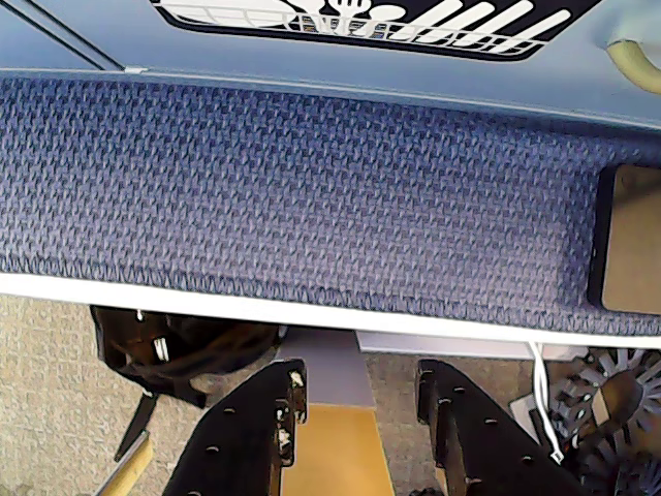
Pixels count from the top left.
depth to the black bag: 35 centimeters
